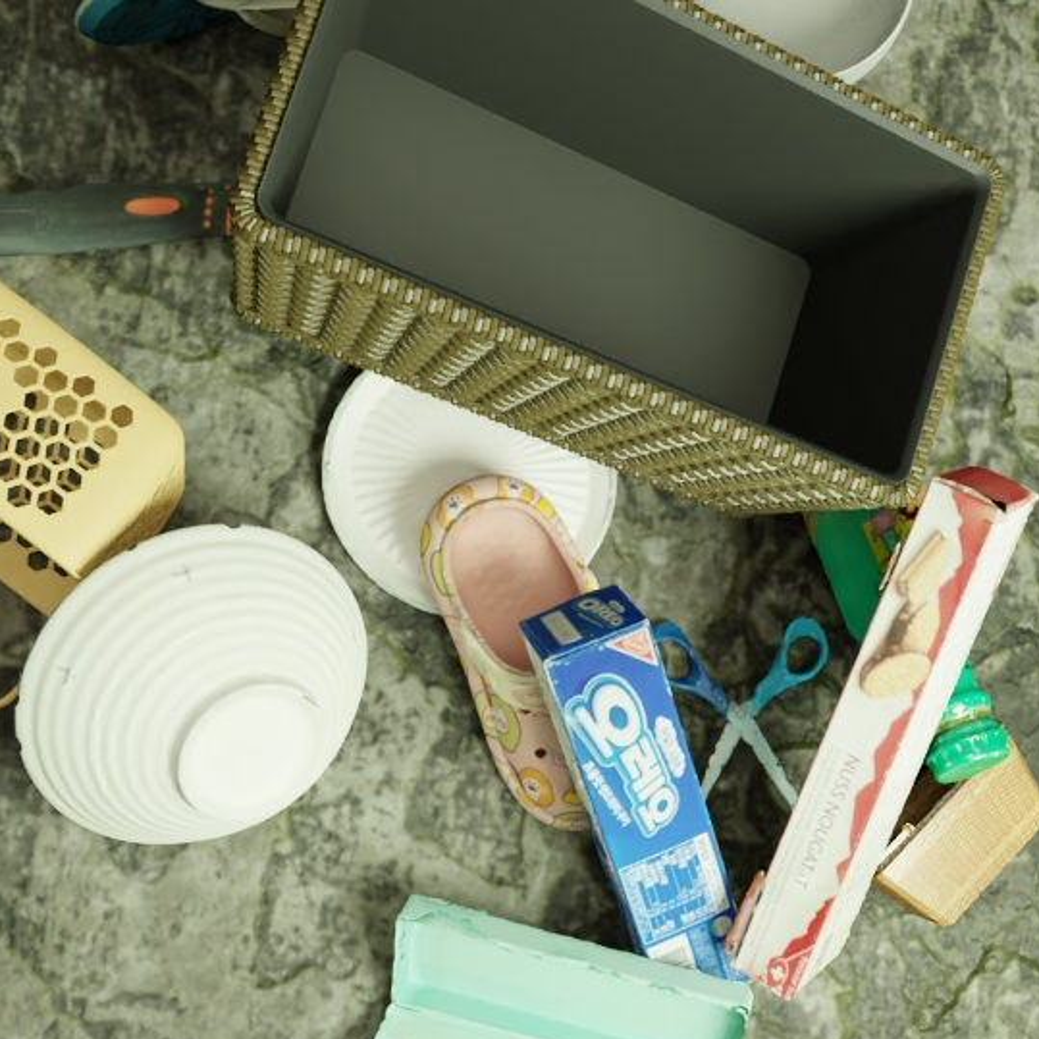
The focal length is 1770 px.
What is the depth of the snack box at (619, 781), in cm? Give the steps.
Opposite edges: (581, 593), (714, 977)
True size parallel to the image plane ≈ 20.6 cm
Apparent size = √((714 − 581)² + (977 − 593)²) = 406 px
Depth = focal length × true size ÷ apparent size = 1770 × 20.6 ÷ 406 = 89.8 cm
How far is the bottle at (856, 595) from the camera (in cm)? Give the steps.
Opposite edges: (850, 511), (969, 778)
True size parallel to the image plane ≈ 15.7 cm
Apparent size = √((969 − 850)² + (778 − 511)²) = 292 px
Depth = focal length × true size ÷ apparent size = 1770 × 15.7 ÷ 292 = 95.2 cm
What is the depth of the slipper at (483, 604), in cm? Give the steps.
Opposite edges: (458, 484), (584, 830)
True size parallel to the image plane ≈ 19.1 cm
Apparent size = √((584 − 458)² + (830 − 484)²) = 368 px
Depth = focal length × true size ÷ apparent size = 1770 × 19.1 ÷ 368 = 91.9 cm
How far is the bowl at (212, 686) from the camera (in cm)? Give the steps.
Opposite edges: (19, 683), (365, 683)
True size parallel to the image plane ≈ 16.6 cm
Apparent size = 365 − 19 = 346 px
Depth = focal length × true size ÷ apparent size = 1770 × 16.6 ÷ 346 = 84.9 cm
